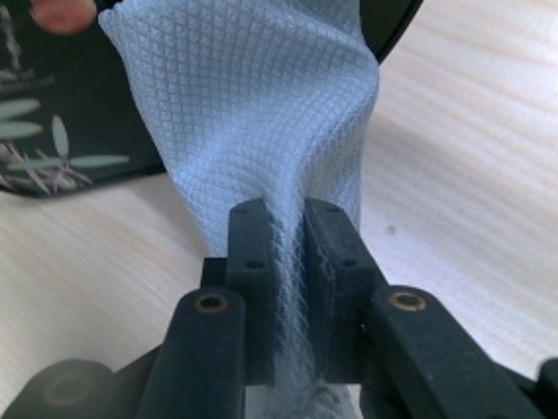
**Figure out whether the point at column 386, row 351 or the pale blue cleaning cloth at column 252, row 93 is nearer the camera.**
the point at column 386, row 351

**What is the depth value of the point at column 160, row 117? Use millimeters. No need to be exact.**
109 mm

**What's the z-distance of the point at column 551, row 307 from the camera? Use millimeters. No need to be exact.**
148 mm

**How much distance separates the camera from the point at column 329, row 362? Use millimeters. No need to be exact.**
79 mm

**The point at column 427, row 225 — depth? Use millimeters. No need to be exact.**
158 mm

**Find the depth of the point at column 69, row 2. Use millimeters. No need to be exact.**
102 mm

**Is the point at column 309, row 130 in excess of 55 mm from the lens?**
yes

